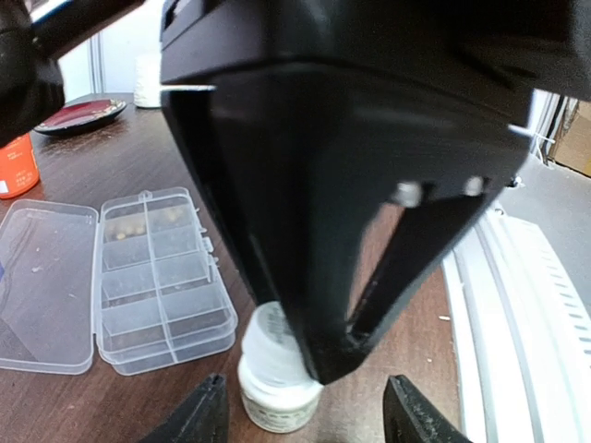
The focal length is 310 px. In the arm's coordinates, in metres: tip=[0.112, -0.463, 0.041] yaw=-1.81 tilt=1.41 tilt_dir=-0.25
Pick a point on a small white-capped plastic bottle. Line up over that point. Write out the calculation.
Small white-capped plastic bottle: pixel (280, 392)
Where the gripper would land: (306, 391)
Error right in the image ≈ -0.009 m
Error up in the image ≈ -0.005 m
Image right, in the arm's axes = (cos(yaw), sin(yaw)) = (cos(-1.81), sin(-1.81)) = (-0.237, -0.972)
Image up, in the arm's axes = (-sin(yaw), cos(yaw)) = (0.972, -0.237)
Move = error right × image right + error up × image up = -0.009 × (-0.237, -0.972) + (-0.005) × (0.972, -0.237) = (-0.003, 0.010) m
Target = tip + move = (0.112, -0.463) + (-0.003, 0.010) = (0.109, -0.453) m
Distance to move = √((-0.003)² + 0.010²) = 0.010 m
Lined up to begin with (within 0.02 m)? 0.010 < 0.02, so yes
